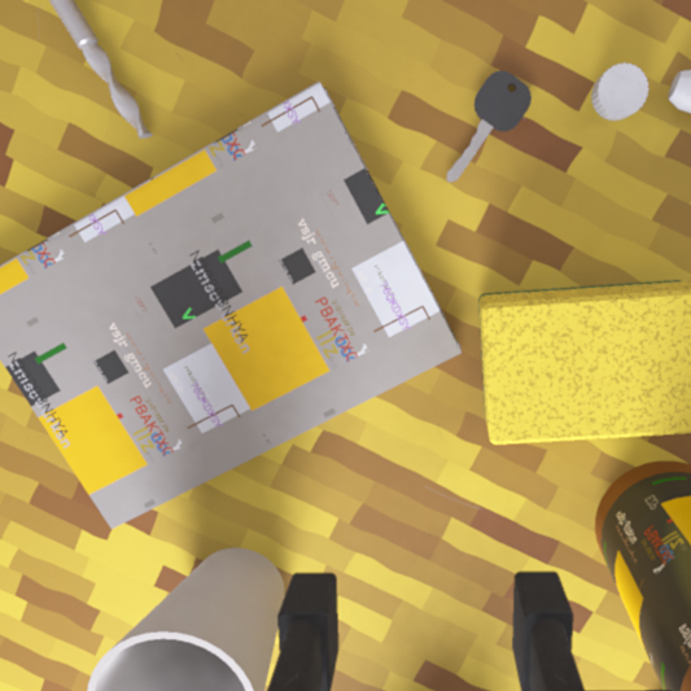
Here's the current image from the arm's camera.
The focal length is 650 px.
To line the gripper up with the key at pixel <494, 113>, it needs to move 3 cm to the right.
The alignment correction needed for the sponge at pixel <598, 362> in the end effector's frame is 7 cm to the right and 2 cm up.
Relative to where the gripper currently aims, the cap at pixel <620, 91> lies 9 cm to the right and 13 cm up.
The remaining forward travel before the fingers are even with the drill bit at pixel <99, 62> is 19 cm.
In the end effector frame, the vertical misalignment between the approach axis and the key at pixel <494, 113> is 13 cm up.
To land the fingertips on the cup at pixel <208, 617>, translate the gripper 9 cm to the left, 9 cm down and 13 cm forward.
To line up with the book at pixel <214, 310>, the gripper must shift left.
